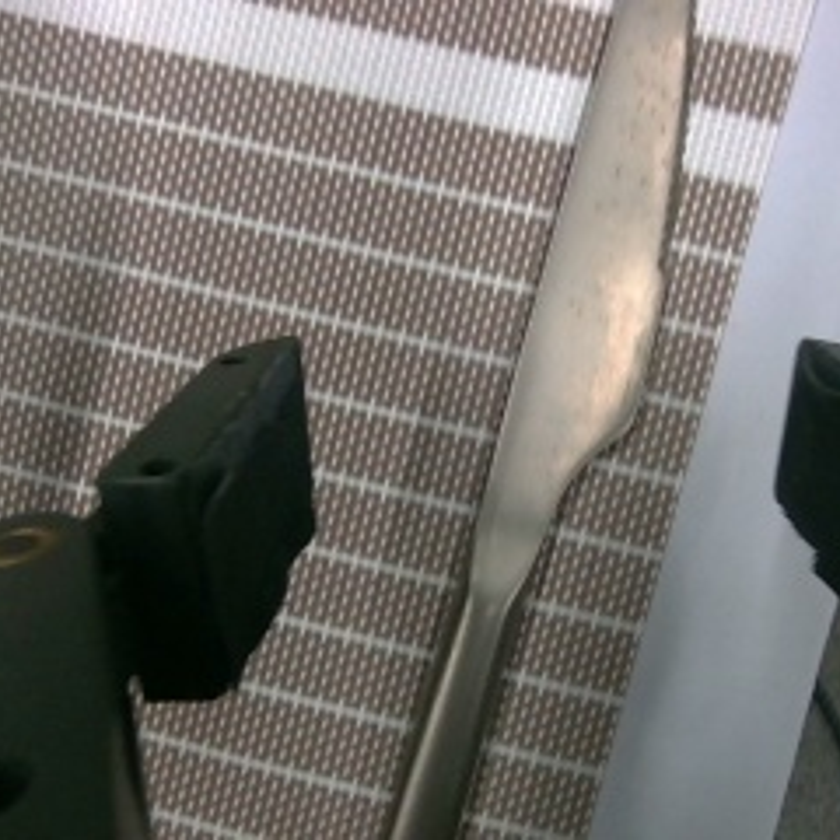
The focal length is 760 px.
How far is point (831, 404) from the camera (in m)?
0.087
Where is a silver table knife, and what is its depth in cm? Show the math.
Position in the image: (600, 299)
Endpoints: (504, 410), (615, 440)
Size in pixels = sqrt((615 - 504)^2 + (440 - 410)^2) = 115 px
Actual size: about 1.9 cm
Depth = focal length * actual size / size in pixels = 760 * 1.9 / 115 = 12.6 cm
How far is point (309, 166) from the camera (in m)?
0.127
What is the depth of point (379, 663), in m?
0.130
